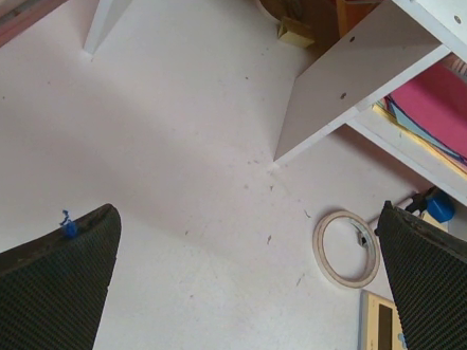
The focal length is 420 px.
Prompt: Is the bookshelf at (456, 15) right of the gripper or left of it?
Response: Right.

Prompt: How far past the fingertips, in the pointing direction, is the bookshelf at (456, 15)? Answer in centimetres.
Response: 22.6 centimetres.

